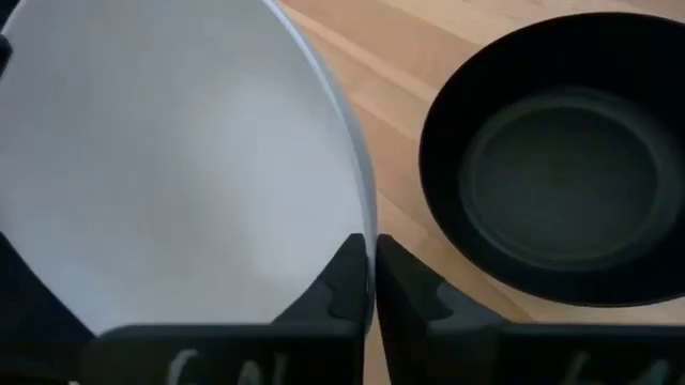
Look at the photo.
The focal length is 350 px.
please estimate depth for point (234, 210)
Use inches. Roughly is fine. 6
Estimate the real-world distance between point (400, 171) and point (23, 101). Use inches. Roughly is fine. 9
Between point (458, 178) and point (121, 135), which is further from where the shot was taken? point (458, 178)
